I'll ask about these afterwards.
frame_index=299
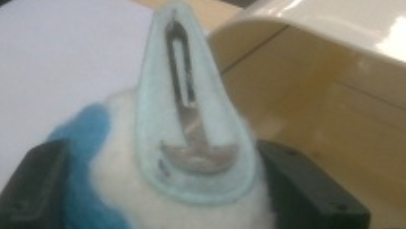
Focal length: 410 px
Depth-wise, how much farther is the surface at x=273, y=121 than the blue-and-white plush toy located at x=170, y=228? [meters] 0.179 m.
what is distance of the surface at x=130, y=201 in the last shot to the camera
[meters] 0.072 m.
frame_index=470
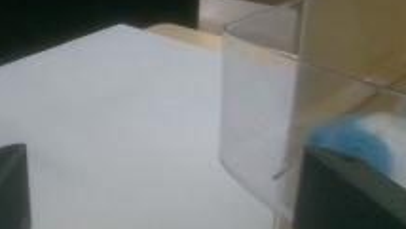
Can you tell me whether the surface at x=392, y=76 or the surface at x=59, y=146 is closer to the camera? The surface at x=392, y=76.
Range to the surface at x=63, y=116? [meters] 0.426 m.
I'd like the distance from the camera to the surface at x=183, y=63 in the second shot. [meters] 0.547 m.
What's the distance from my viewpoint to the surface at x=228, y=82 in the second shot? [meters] 0.152 m.
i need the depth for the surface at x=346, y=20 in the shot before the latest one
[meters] 0.137 m.
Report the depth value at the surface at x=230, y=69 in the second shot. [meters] 0.149 m.
